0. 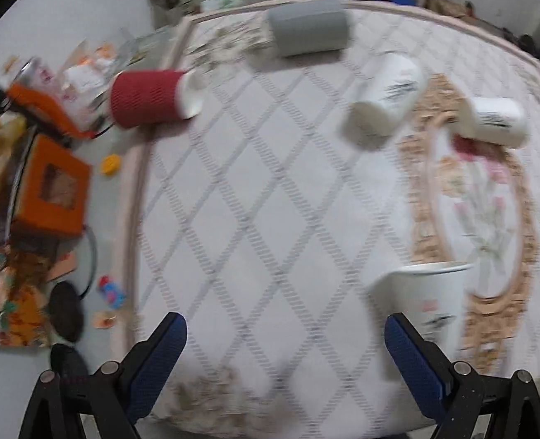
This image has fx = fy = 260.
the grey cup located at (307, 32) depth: 26.0 centimetres
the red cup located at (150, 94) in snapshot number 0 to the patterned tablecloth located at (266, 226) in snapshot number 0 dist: 21.5 centimetres
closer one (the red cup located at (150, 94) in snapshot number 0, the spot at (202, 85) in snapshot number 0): the red cup located at (150, 94) in snapshot number 0
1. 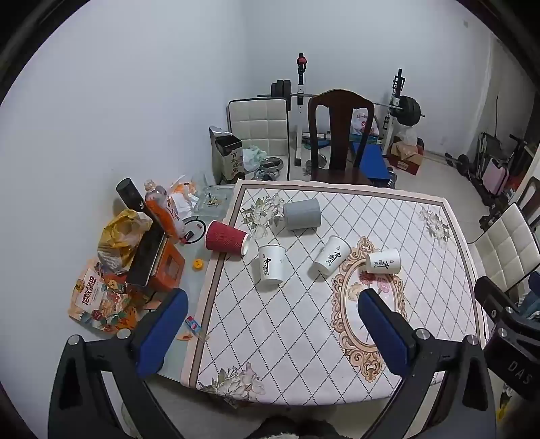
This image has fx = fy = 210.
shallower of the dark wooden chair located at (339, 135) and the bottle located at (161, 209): the bottle
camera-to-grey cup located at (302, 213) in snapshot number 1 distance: 58.0 centimetres
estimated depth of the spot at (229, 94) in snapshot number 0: 31.4 centimetres
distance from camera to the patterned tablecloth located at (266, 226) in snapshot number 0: 25.8 centimetres
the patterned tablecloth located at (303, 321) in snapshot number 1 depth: 46.7 centimetres
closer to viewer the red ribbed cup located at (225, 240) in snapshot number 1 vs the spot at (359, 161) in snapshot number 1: the red ribbed cup located at (225, 240) in snapshot number 1
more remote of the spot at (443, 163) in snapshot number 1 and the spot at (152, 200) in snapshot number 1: the spot at (443, 163) in snapshot number 1
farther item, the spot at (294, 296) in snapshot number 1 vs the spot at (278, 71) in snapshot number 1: the spot at (278, 71) in snapshot number 1
